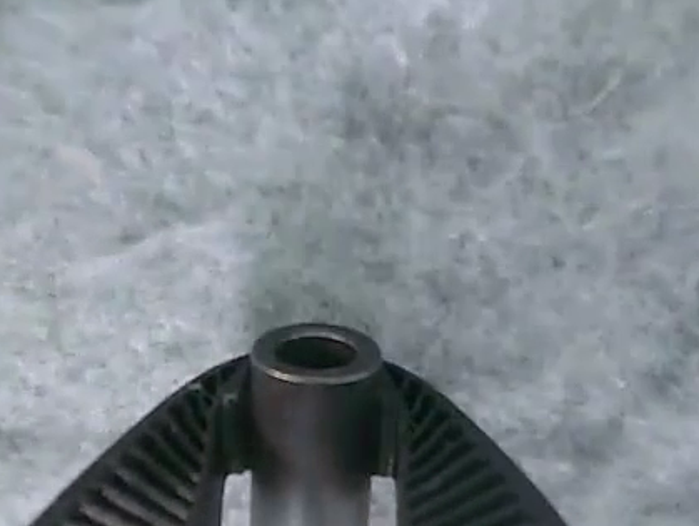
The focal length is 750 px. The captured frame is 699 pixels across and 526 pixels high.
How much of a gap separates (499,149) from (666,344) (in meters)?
0.04

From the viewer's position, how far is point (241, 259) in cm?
12.0

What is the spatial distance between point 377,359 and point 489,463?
0.072 ft

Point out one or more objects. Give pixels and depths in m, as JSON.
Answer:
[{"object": "upright dark sleeve", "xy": [311, 485], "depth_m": 0.108}]

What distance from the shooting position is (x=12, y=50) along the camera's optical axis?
110 mm

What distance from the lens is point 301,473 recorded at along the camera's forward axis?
0.353ft

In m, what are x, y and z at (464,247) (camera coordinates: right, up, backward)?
(0.018, 0.002, -0.118)

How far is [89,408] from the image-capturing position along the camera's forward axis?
0.431 ft

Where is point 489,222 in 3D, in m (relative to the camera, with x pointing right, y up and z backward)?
(0.022, 0.006, -0.116)

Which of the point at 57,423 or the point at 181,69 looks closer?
the point at 181,69

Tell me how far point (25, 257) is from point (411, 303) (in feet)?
0.20

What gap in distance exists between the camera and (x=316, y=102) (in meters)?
0.11

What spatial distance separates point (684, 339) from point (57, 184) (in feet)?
0.34

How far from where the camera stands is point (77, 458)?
0.442 feet

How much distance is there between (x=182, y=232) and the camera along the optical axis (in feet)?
0.39

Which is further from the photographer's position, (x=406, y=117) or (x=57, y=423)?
(x=57, y=423)

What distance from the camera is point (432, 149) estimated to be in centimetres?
11.2
